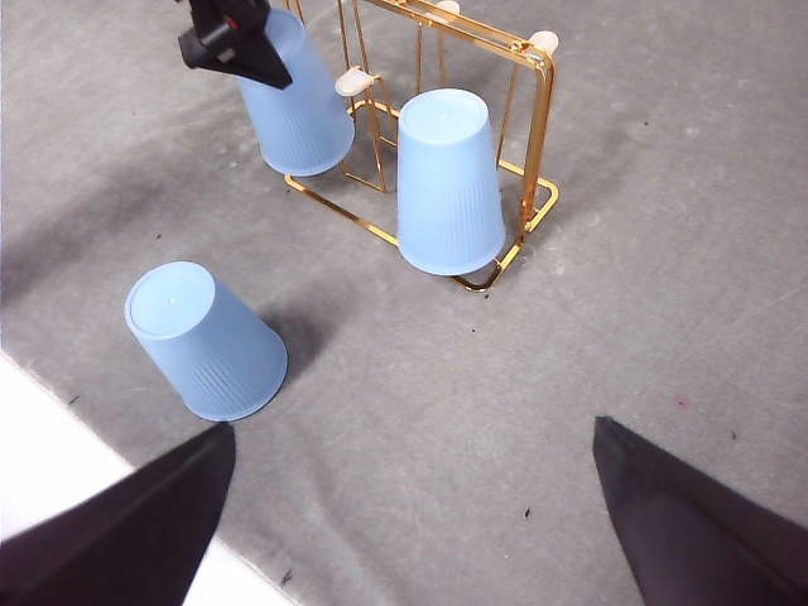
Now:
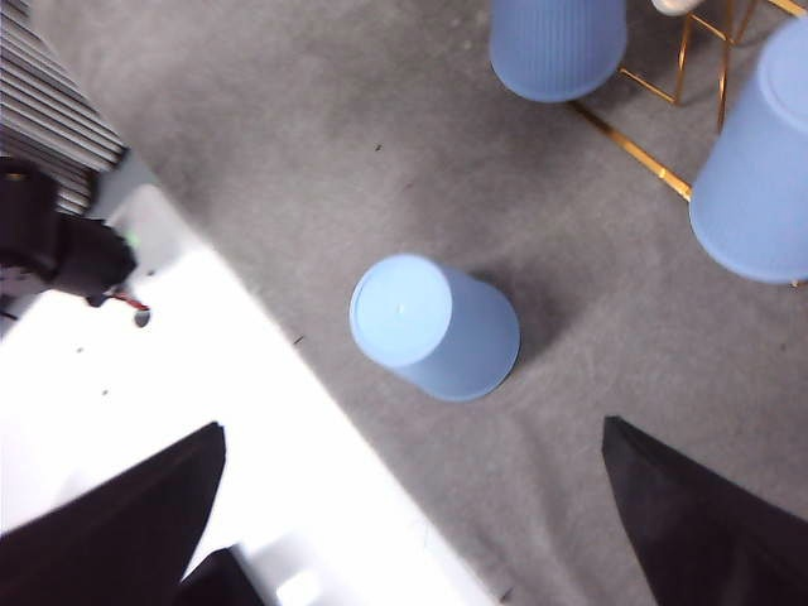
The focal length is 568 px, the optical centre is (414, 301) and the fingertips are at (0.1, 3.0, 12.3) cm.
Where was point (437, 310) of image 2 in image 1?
[203, 294]
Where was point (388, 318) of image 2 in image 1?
[160, 306]
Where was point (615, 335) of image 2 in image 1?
[361, 343]
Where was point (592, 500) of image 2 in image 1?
[355, 471]
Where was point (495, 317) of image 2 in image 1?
[263, 334]
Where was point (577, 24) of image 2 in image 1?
[310, 115]
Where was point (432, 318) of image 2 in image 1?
[199, 300]
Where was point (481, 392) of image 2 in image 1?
[257, 405]
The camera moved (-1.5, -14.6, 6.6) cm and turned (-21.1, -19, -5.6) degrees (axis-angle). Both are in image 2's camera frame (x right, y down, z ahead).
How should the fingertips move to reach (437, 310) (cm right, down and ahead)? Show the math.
Match in image 1: (203, 294)
Lens distortion: small
Without the rotation = (203, 294) rotated by (21.1, 19, 5.6) degrees = (406, 68)
Shift in y = 68 - 310 = -242 px
Pixels from centre = 68 - 301 = -233 px
Depth = (focal length · move down - pixels from centre · move ahead) / shift = (568 · (-14.6) - (-233) · 6.6) / (-242) = (-8292.8 - (-1537.8)) / (-242) = -6755 / (-242) = 27.9 cm
Right of the camera = (x - centre x) · depth / focal length = (437 - 414) · 27.9 / 568 = 1.1 cm
Down from the camera = (y - centre y) · depth / focal length = (310 - 301) · 27.9 / 568 = 0.4 cm
Offset = (right, down, depth) - fingertips = (1.1, 0.4, 27.9) - (0.1, 3.0, 12.3) = (1.0, -2.6, 15.6) cm
Between the fingers? no
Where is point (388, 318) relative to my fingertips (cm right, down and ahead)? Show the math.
Match in image 1: (160, 306)
Lens distortion: small
Without the rotation = (160, 306) rotated by (21.1, 19, 5.6) degrees = (366, 79)
Shift in y = 79 - 318 = -239 px
Pixels from centre = 79 - 301 = -222 px
Depth = (focal length · move down - pixels from centre · move ahead) / shift = (568 · (-14.6) - (-222) · 6.6) / (-239) = (-8292.8 - (-1465.2)) / (-239) = -6827.6 / (-239) = 28.6 cm
Right of the camera = (x - centre x) · depth / focal length = (388 - 414) · 28.6 / 568 = -1.3 cm
Down from the camera = (y - centre y) · depth / focal length = (318 - 301) · 28.6 / 568 = 0.9 cm
Offset = (right, down, depth) - fingertips = (-1.3, 0.9, 28.6) - (0.1, 3.0, 12.3) = (-1.4, -2.1, 16.3) cm
Between the fingers? no
